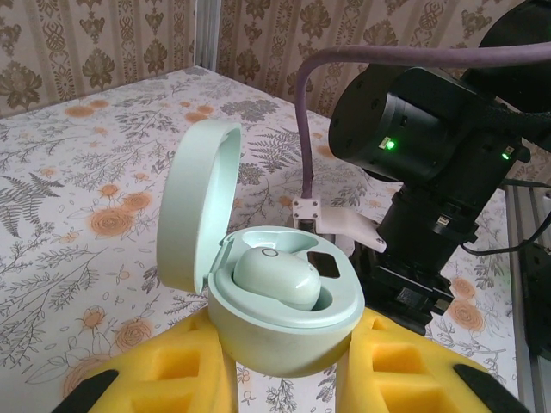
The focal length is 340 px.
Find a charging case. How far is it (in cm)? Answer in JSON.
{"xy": [280, 340], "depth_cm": 6.8}
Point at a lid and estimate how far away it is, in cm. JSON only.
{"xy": [201, 181], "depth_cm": 6.4}
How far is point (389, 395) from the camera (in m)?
0.057
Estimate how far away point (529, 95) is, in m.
0.188
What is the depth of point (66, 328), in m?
0.270
